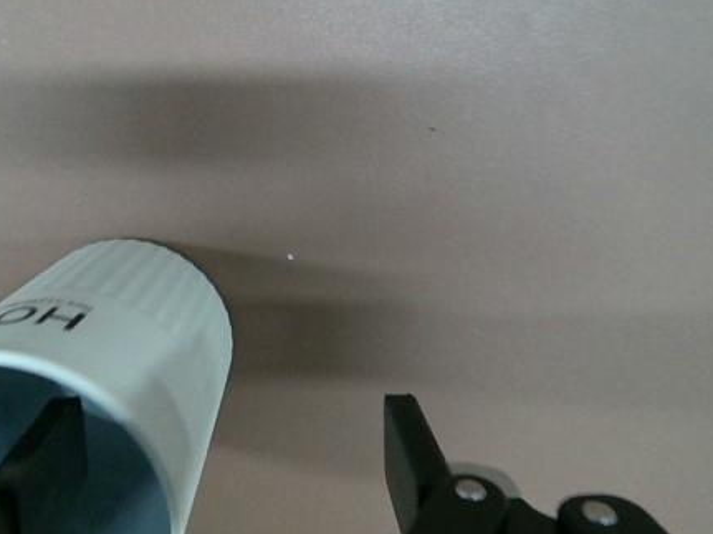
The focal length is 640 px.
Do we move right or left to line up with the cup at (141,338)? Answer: left
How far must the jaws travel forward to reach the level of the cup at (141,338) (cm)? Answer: 0.8
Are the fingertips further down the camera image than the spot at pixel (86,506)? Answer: no
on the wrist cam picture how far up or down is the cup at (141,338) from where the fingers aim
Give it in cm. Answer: 1.8 up
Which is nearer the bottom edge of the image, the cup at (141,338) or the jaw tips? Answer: the jaw tips
